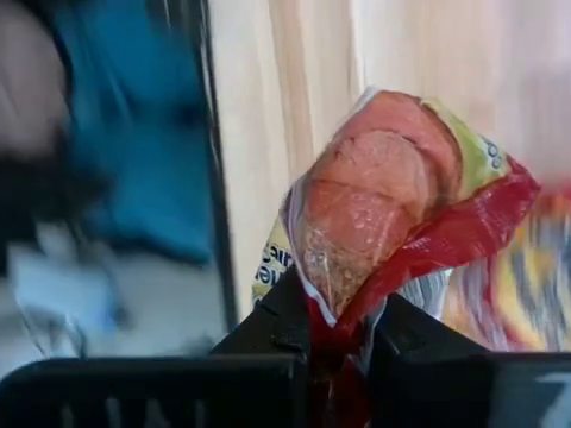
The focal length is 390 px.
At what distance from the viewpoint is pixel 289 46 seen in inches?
12.82

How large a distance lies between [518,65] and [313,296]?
0.780 ft

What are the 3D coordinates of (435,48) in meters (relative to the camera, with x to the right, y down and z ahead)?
(0.104, -0.114, 0.264)

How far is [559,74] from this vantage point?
0.743ft

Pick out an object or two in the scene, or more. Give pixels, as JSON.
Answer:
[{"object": "packet", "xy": [336, 312]}]

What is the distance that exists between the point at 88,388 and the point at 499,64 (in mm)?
283

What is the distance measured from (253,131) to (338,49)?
101 millimetres

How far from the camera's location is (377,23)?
28.5cm

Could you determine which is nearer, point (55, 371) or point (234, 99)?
point (55, 371)

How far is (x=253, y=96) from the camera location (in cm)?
34.9

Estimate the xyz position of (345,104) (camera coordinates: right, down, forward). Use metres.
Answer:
(0.047, -0.086, 0.303)

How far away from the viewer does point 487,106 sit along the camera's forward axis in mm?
249

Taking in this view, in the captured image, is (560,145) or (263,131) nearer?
(560,145)

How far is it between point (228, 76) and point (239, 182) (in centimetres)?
9.9

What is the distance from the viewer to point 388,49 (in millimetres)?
282

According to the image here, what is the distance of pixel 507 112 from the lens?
0.243 m

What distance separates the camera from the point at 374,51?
28.7 cm

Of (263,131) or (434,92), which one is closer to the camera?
(434,92)
